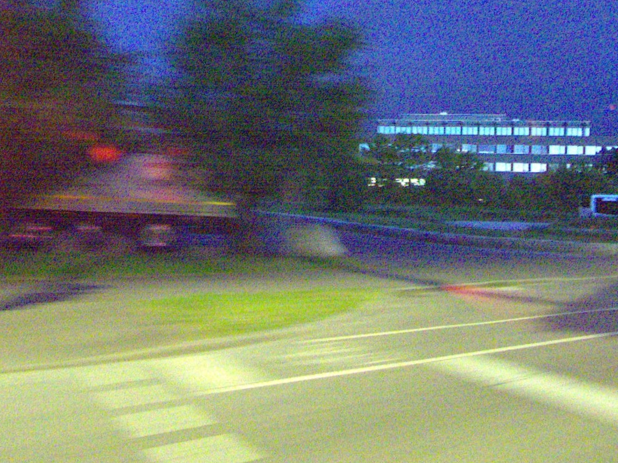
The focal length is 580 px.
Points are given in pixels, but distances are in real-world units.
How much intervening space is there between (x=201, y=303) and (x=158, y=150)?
6125mm

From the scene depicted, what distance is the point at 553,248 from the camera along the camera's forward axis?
2245cm

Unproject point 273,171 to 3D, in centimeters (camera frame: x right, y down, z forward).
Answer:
(-79, -127, 1283)

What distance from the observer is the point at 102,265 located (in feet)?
42.6

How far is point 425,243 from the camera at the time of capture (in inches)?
942

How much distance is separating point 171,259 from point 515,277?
8433 mm

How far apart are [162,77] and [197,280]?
514 cm

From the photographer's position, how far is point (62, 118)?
415 inches

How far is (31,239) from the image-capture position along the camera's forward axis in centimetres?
1521

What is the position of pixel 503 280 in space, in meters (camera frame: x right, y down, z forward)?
(4.34, 1.05, 13.42)

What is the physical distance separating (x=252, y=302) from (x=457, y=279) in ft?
19.3

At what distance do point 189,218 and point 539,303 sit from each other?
958 cm

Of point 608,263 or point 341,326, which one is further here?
point 608,263

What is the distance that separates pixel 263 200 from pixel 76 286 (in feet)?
16.8

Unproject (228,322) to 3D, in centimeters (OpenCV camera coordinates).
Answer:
(-109, 117, 786)

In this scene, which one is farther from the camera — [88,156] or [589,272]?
[589,272]

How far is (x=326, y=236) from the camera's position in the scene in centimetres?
1510

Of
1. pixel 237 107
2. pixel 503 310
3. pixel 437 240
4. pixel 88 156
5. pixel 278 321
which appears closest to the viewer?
pixel 278 321

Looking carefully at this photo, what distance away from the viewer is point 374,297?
10467mm

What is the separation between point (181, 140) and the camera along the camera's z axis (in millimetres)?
14570

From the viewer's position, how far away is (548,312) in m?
10.0

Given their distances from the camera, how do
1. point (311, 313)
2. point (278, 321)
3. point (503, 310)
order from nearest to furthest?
1. point (278, 321)
2. point (311, 313)
3. point (503, 310)

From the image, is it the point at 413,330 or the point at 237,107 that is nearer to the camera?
the point at 413,330
